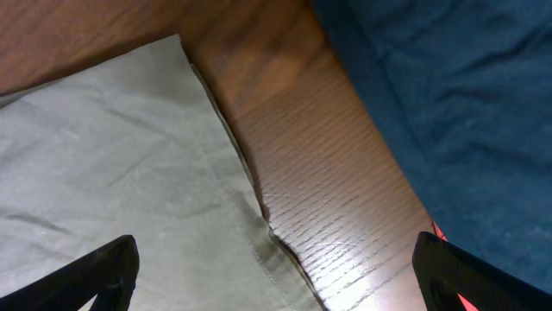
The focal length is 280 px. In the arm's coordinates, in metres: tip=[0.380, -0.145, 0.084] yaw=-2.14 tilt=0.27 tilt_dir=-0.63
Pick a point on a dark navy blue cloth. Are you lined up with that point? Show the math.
Dark navy blue cloth: at (445, 60)
Spot straight below the gripper: (271, 183)
Gap right in the picture: about 0.100 m
Gap up in the picture: about 0.077 m
Picture right, in the arm's axes = (cos(yaw), sin(yaw)) = (cos(-2.14), sin(-2.14)) = (-0.539, -0.842)
Picture up, in the arm's axes = (-sin(yaw), cos(yaw)) = (0.842, -0.539)
Move = gap right * picture right + gap up * picture up = 0.100 * (-0.539, -0.842) + 0.077 * (0.842, -0.539) = (0.011, -0.126) m
Target = tip + move = (0.380, -0.145) + (0.011, -0.126) = (0.391, -0.271) m
Distance to move = sqrt(0.011^2 + (-0.126)^2) = 0.126 m
Lined up (within 0.02 m)? 0.126 >= 0.02, so no
